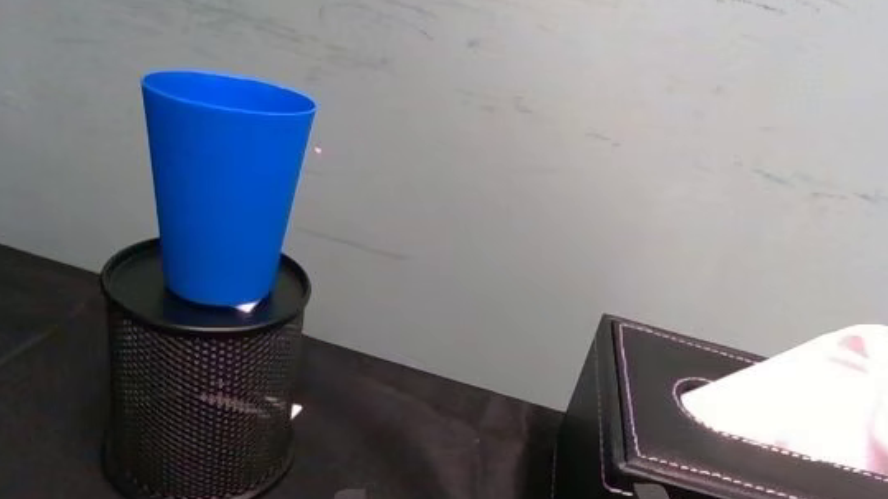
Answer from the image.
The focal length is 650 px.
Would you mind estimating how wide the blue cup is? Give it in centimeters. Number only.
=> 5.1
